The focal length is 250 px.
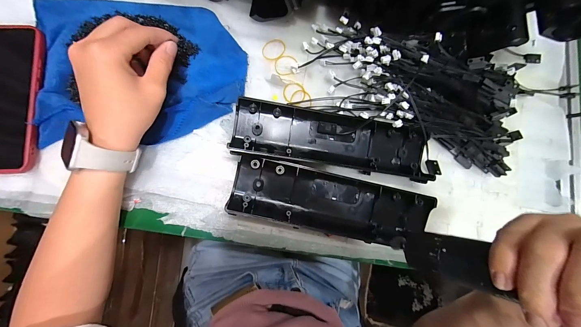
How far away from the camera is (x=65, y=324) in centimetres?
24.7

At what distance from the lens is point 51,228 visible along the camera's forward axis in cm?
23.6

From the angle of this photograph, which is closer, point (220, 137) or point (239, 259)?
point (220, 137)

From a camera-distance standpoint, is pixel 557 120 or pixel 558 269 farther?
pixel 557 120

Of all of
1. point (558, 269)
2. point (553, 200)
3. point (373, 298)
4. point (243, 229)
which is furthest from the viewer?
point (373, 298)

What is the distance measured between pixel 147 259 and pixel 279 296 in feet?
1.50

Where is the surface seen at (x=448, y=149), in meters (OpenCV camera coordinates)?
(0.216, -0.020, 0.336)

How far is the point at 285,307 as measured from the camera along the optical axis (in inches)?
14.46

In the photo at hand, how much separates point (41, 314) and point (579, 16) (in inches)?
25.44

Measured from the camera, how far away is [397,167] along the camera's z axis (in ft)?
1.06

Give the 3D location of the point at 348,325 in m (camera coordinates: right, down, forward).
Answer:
(0.101, 0.281, 0.427)

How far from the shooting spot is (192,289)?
17.47 inches

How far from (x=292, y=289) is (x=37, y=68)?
1.451 ft

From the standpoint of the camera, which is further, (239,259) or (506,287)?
(239,259)

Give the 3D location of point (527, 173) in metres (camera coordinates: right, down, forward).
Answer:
(0.335, 0.014, 0.348)

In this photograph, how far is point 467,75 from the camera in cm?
31.2

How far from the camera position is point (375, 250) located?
0.30 m

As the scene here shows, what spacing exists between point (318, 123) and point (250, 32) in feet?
0.50

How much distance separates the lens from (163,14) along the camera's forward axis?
0.30 m

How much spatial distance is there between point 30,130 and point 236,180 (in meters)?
0.22

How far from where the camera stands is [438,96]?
0.33 m

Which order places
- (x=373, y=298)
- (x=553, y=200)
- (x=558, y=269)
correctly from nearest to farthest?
(x=558, y=269) < (x=553, y=200) < (x=373, y=298)

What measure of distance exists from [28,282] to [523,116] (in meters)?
0.63
